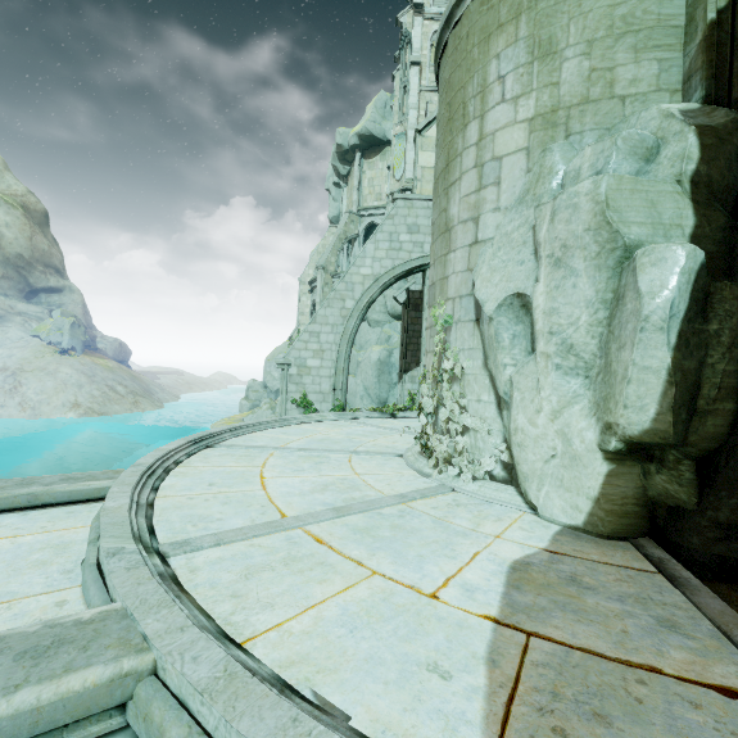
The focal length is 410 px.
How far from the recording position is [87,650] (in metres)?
2.20

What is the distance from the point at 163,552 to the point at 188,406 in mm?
62630

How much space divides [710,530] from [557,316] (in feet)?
8.34

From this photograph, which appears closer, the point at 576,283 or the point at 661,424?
the point at 661,424

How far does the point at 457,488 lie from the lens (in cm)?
576

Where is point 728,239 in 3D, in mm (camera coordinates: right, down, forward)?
(3500, -1261, 3865)

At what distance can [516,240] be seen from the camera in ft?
17.4

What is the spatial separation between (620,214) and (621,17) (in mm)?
2969

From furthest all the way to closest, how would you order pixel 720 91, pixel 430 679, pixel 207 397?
pixel 207 397
pixel 720 91
pixel 430 679

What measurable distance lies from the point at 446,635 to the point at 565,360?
3.05m

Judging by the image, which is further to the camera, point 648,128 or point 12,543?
point 648,128

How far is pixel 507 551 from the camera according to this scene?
12.8 feet

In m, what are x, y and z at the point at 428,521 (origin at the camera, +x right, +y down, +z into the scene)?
(0.66, 1.70, 4.57)

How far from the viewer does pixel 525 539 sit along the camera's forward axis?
4174 mm

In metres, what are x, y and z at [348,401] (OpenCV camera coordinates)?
(-1.49, 2.40, 30.89)

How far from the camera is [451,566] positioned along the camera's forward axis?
11.6ft

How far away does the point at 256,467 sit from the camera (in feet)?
21.5

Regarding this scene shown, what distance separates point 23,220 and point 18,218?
1.88 feet

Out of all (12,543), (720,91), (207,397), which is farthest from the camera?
(207,397)

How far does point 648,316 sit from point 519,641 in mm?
2811

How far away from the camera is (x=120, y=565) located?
3.00 meters

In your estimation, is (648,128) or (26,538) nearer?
(26,538)

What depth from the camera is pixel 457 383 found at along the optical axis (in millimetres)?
6245
